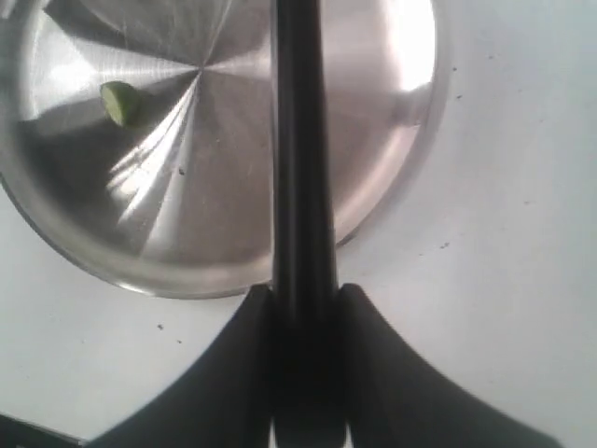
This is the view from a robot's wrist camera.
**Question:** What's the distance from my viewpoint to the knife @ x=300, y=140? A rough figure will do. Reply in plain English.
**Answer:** I'd say 4 inches.

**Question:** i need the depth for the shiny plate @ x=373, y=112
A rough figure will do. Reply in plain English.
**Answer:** The shiny plate @ x=373, y=112 sits about 10 inches away.

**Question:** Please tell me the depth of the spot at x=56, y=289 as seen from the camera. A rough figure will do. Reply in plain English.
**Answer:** Close to 11 inches.

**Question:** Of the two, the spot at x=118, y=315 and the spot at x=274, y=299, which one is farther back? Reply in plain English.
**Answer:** the spot at x=118, y=315

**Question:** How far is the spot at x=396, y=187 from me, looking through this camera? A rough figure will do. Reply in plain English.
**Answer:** 10 inches or so.

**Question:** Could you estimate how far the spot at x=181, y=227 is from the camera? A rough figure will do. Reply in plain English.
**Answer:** About 11 inches from the camera.

